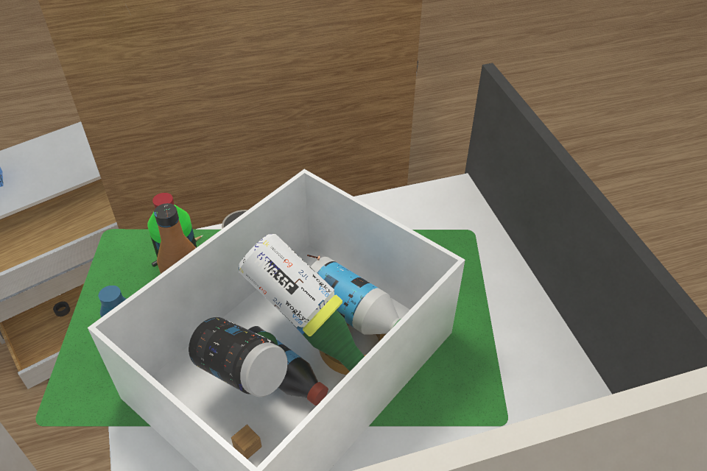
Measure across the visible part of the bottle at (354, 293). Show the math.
Physical size ≈ 6.2 cm
Edges: (341, 314), (364, 279)
Size in the image = √((364 − 341)² + (314 − 279)²) = 42 px
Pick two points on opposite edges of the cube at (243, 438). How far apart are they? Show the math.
Physical size ≈ 3.5 cm
Edges: (237, 432), (255, 451)
Size in the image = √((255 − 237)² + (451 − 432)²) = 26 px
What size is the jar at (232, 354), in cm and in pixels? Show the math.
Physical size ≈ 13.8 cm
Edges: (192, 334), (282, 379)
Size in the image = √((282 − 192)² + (379 − 334)²) = 101 px
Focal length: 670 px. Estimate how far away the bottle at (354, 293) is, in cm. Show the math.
Depth = focal length × physical size / size in the image = 670 × 6.2 / 42 = 98.9 cm
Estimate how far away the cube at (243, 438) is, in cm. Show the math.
Depth = focal length × physical size / size in the image = 670 × 3.5 / 26 = 90.2 cm
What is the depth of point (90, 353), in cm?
101.2
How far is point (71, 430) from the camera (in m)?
1.934
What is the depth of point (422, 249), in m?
0.958
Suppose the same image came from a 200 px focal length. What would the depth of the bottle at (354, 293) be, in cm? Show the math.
Depth = focal length × physical size / size in the image = 200 × 6.2 / 42 = 29.5 cm
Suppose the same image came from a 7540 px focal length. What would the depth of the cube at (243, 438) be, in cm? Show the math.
Depth = focal length × physical size / size in the image = 7540 × 3.5 / 26 = 1015.0 cm
